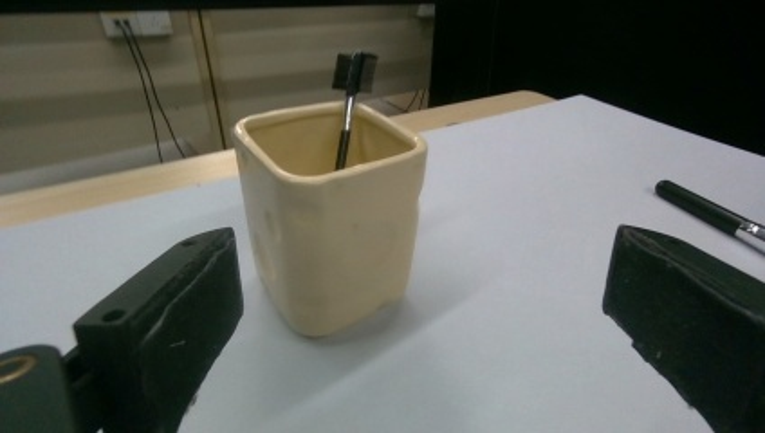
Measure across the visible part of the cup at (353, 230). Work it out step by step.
Real span: about 13.0 cm
Opposite edges: (285, 109), (393, 301)
Span in the image = sqrt((393 - 285)^2 + (301 - 109)^2) = 220 px
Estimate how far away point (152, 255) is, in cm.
27.7
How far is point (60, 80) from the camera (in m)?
1.063
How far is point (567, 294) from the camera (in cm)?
26.9
